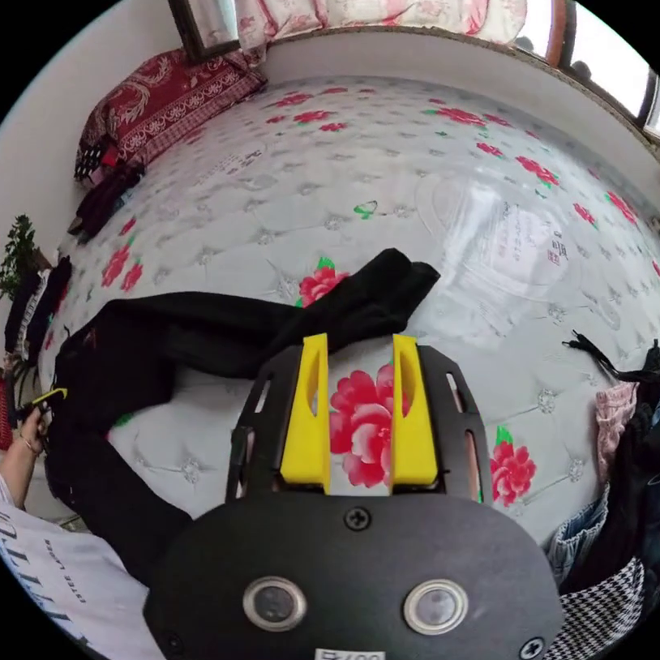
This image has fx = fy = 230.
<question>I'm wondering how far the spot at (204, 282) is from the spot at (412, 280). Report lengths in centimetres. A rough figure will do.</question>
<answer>I'd say 35 centimetres.</answer>
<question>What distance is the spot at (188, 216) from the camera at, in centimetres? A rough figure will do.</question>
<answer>Close to 49 centimetres.</answer>
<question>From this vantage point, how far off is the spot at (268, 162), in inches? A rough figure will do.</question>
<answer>About 21 inches from the camera.</answer>
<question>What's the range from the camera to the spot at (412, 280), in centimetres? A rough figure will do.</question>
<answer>I'd say 29 centimetres.</answer>
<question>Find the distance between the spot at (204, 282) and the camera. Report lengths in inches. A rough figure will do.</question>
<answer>Its depth is about 15 inches.</answer>
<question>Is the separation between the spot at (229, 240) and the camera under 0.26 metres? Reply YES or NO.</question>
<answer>NO.</answer>
